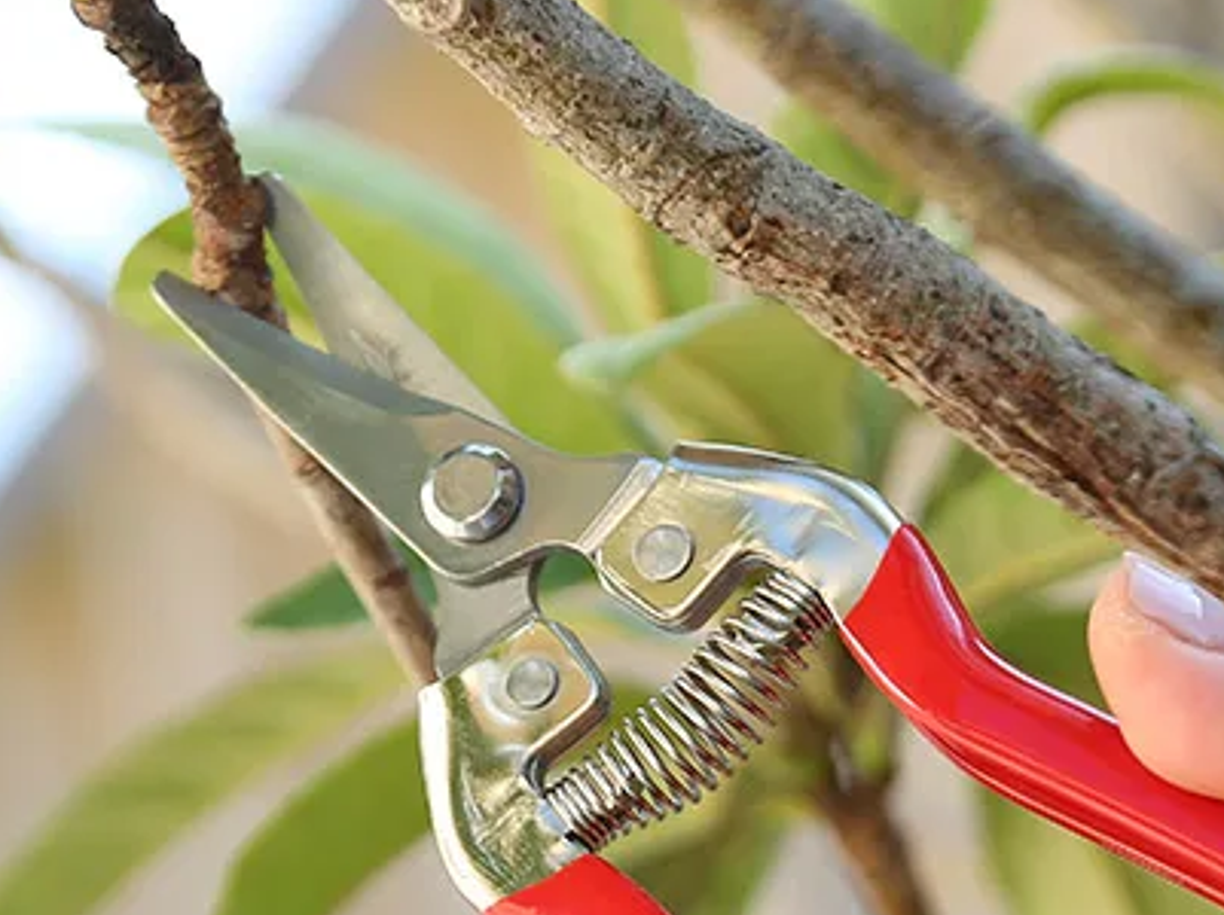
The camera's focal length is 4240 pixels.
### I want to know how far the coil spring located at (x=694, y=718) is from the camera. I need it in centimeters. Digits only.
45.7

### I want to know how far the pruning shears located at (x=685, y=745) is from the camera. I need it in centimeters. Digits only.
45.6

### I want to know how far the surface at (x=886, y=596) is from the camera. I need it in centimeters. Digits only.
44.6

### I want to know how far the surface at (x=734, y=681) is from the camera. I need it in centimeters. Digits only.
45.7

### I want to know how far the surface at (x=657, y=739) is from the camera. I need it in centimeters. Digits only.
45.7

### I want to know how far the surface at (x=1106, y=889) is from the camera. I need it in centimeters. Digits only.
57.4

